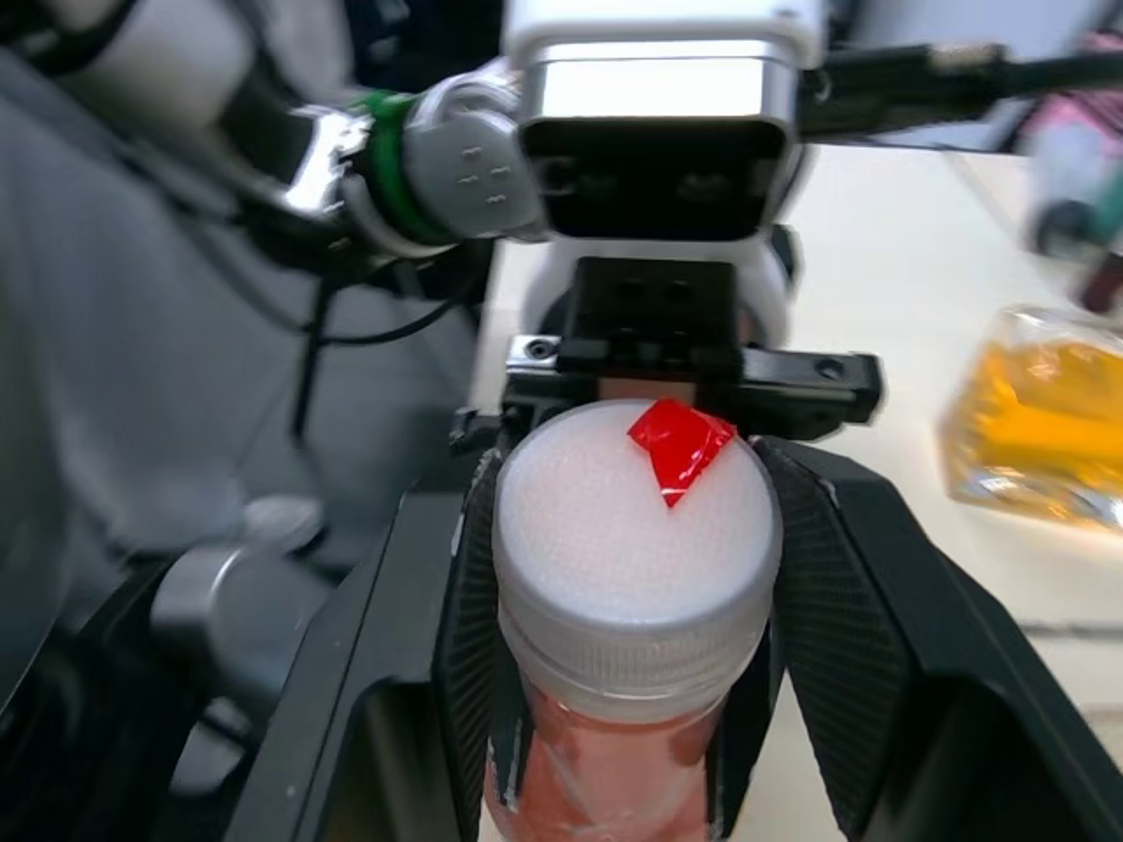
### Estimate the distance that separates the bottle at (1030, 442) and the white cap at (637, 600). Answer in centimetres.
31.9 cm

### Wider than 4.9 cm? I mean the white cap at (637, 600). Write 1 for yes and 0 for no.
0

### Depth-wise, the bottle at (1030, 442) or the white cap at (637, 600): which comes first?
the white cap

